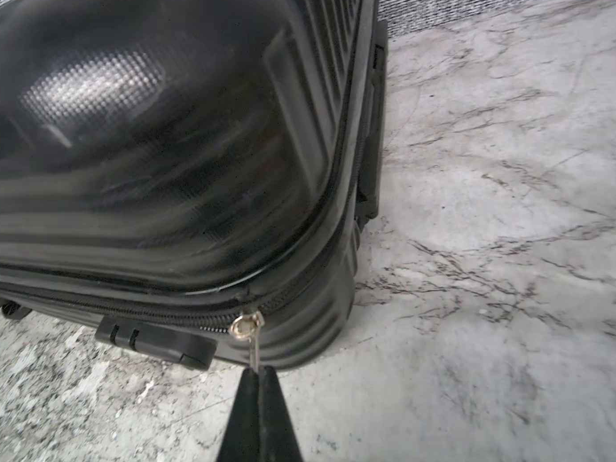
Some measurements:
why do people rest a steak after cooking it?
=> so it keeps more of its juices
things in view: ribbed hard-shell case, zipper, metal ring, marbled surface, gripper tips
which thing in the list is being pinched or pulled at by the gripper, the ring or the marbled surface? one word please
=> ring
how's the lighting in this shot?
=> it's fairly bright, with a strong glare reflecting off the glossy shell at the upper left.
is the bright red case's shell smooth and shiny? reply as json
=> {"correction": "the case is black, not red", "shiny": true, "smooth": false, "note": "the shell has ridges"}
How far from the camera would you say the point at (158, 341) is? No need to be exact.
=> The distance from the camera to the point at (158, 341) comes out to 12 cm.
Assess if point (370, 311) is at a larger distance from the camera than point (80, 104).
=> Yep
